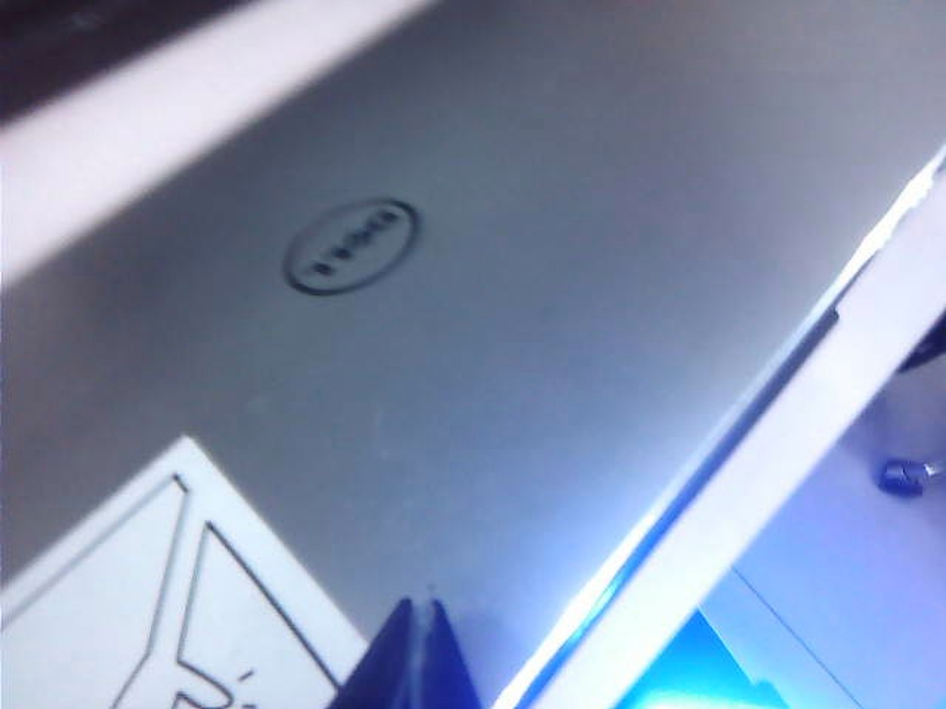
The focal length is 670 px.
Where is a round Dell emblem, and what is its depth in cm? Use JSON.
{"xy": [359, 240], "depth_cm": 19.5}
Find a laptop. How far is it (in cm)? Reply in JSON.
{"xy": [454, 309], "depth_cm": 16.8}
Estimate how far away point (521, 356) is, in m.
0.152
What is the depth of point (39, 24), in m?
0.240
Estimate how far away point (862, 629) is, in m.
1.103
